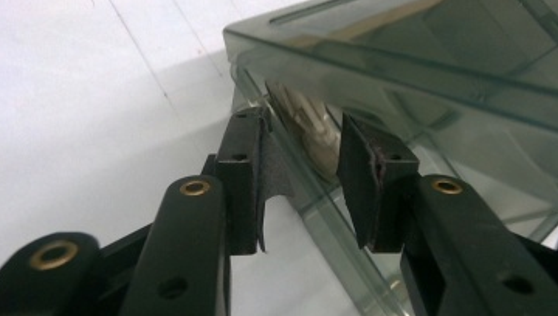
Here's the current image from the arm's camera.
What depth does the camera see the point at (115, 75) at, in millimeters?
163 millimeters

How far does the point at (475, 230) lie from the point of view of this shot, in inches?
2.5 inches

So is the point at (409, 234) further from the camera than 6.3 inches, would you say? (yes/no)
No

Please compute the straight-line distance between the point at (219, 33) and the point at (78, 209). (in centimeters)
11.3 centimeters

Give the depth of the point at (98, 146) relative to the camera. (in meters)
0.149 meters

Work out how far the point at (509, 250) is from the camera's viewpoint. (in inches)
2.3 inches

